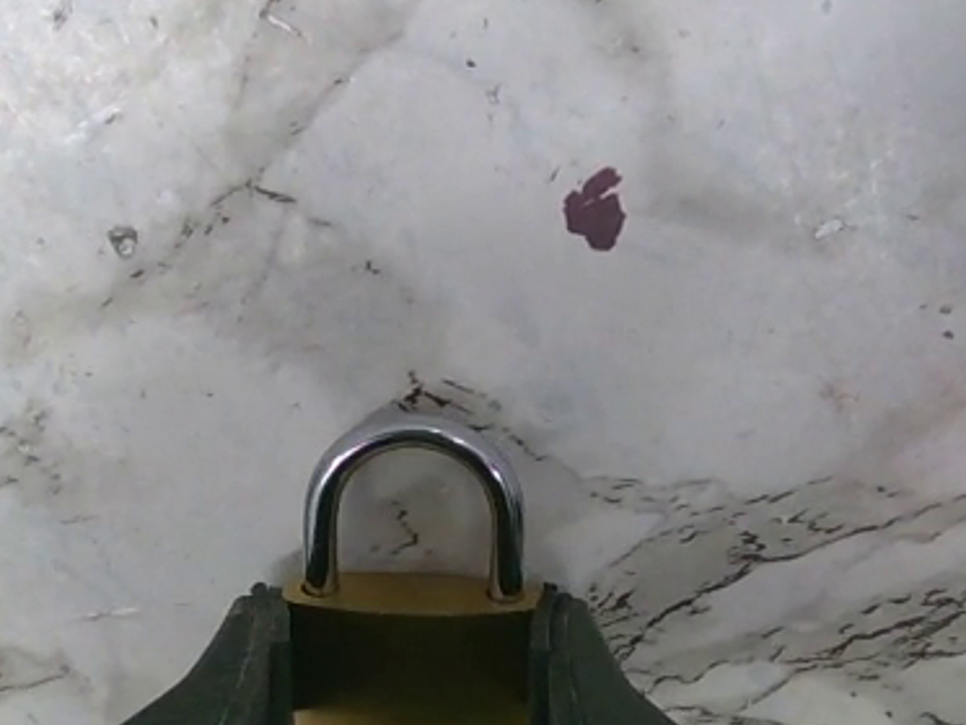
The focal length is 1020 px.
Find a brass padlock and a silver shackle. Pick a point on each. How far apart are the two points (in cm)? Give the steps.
Brass padlock: pixel (407, 661), depth ≈ 14.2 cm
Silver shackle: pixel (387, 431), depth ≈ 13.7 cm
Gap in the image plane ≈ 3.2 cm
Depth gap = 14.2 - 13.7 = 0.5 cm
Distance = sqrt(gap in the image plane^2 + depth gap^2) = sqrt(3.2^2 + 0.5^2) = 3.2 cm
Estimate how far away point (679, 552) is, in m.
0.148
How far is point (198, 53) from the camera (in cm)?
12.0
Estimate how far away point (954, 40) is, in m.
0.116
